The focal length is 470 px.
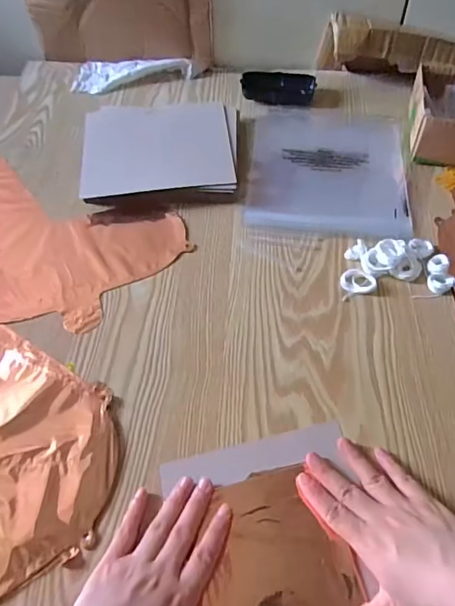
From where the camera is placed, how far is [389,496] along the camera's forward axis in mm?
382

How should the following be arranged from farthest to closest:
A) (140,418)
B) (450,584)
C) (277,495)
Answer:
(140,418) → (277,495) → (450,584)

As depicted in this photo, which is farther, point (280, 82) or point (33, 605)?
point (280, 82)

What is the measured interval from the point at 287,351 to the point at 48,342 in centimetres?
24.6

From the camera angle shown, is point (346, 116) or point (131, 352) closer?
point (131, 352)

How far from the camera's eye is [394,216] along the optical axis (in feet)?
1.83

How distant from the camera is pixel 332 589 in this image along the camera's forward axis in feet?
1.20

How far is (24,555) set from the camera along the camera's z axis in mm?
388

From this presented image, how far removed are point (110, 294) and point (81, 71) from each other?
18.02 inches

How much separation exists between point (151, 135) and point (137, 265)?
8.21 inches

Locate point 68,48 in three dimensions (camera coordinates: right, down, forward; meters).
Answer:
(-0.265, -0.425, 0.758)

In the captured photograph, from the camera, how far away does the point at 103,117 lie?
65.1 centimetres

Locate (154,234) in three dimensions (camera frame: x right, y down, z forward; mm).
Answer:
(-88, -84, 565)

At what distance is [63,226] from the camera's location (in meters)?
0.58

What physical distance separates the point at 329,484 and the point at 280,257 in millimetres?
248

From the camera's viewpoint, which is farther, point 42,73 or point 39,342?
point 42,73

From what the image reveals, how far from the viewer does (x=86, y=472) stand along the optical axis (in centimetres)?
41.9

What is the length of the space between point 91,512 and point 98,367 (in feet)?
0.43

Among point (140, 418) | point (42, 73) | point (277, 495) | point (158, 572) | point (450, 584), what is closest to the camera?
point (450, 584)

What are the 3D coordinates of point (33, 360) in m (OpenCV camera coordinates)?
(-0.195, 0.057, 0.480)

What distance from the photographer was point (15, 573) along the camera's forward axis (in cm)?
38.4

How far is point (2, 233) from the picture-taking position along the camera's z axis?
0.58 metres

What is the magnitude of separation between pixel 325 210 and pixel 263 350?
207mm
